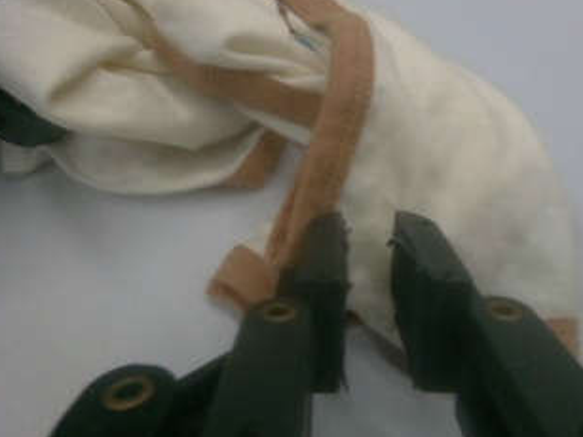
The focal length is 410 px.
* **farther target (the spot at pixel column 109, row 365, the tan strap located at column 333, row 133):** The spot at pixel column 109, row 365
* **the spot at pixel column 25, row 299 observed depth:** 13.8 centimetres
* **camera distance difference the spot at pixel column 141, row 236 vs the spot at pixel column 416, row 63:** 3.0 centimetres
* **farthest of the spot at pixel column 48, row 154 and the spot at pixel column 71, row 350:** The spot at pixel column 48, row 154
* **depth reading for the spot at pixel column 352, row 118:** 9.4 centimetres
